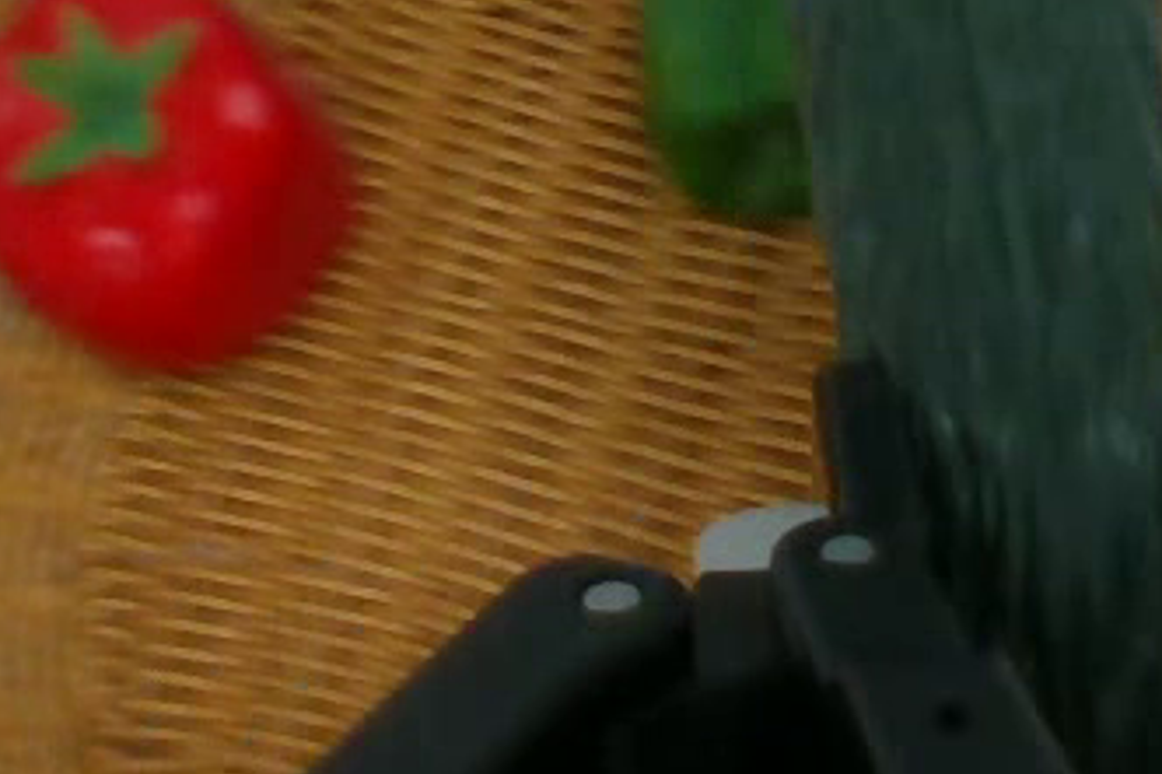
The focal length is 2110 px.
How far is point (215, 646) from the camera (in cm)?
41.8
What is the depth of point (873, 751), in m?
0.116
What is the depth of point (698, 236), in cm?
41.1
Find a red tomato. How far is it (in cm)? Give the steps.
Position in the image: (145, 169)
Endpoints: (5, 30), (290, 314)
Size in pixels = sqrt((290 - 5)**2 + (314 - 30)**2) = 402 px
True size ~ 7.5 cm
Distance = focal length * true size / size in pixels = 2110 * 7.5 / 402 = 39.4 cm
